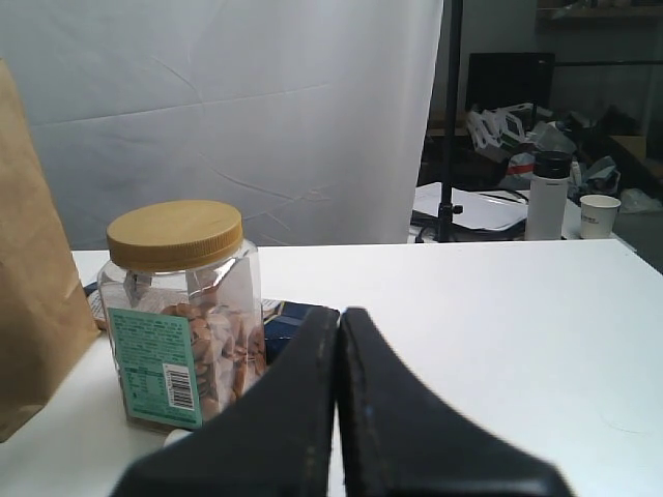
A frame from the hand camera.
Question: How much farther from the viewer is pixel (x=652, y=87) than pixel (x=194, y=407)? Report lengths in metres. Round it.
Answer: roughly 2.88 m

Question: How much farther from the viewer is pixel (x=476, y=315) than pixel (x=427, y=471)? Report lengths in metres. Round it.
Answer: roughly 0.48 m

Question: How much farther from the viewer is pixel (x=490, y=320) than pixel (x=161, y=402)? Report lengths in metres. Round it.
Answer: roughly 0.14 m

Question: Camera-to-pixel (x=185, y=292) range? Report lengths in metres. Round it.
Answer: roughly 0.35 m

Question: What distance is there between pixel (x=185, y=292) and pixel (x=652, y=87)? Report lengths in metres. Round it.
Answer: roughly 3.72 m

